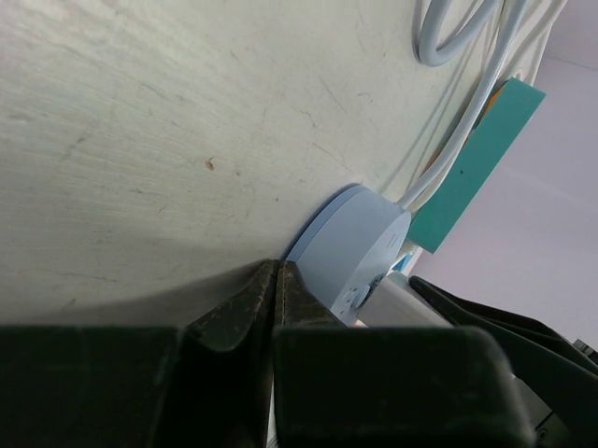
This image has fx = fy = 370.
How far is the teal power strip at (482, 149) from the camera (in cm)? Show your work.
Real size ≈ 15.4 cm
Opposite edges: (417, 243), (528, 85)
Size in the image = √((528 - 417)² + (243 - 85)²) = 193 px
Distance from the camera = focal length × real size / size in the image = 370 × 15.4 / 193 = 29.5 cm
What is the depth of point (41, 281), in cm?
6.7
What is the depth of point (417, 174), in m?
0.301
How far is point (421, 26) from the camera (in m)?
0.151
